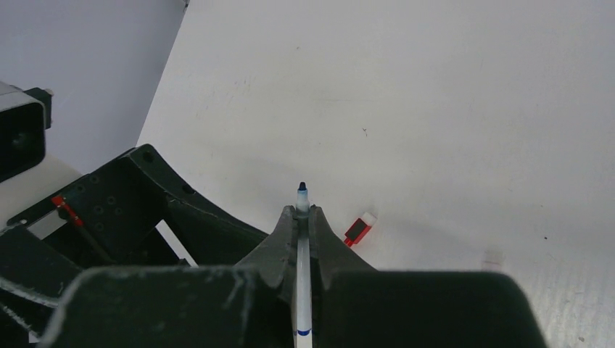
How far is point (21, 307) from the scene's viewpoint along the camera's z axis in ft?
0.44

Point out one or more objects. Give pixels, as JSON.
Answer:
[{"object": "white pen", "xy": [302, 246]}]

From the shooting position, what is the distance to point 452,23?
0.33 metres

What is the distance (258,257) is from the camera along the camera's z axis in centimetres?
8.6

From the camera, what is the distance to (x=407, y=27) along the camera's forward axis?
1.156 feet

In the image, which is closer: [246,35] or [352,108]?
[352,108]

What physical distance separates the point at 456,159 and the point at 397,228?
83 millimetres

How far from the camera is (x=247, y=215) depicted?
404 mm

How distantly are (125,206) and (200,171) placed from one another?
299mm

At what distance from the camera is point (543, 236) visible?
23.7 centimetres

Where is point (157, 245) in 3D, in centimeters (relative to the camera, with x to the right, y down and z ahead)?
(-10.4, 4.7, 21.5)

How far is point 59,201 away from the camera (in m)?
0.16

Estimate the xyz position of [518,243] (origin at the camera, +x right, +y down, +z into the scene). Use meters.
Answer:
(0.165, 0.052, 0.244)

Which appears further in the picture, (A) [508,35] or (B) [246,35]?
(B) [246,35]

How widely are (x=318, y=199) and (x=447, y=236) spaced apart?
14.0 cm

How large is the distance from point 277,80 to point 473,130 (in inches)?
10.65

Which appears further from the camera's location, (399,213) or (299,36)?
(299,36)

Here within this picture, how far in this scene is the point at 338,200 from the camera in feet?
1.11
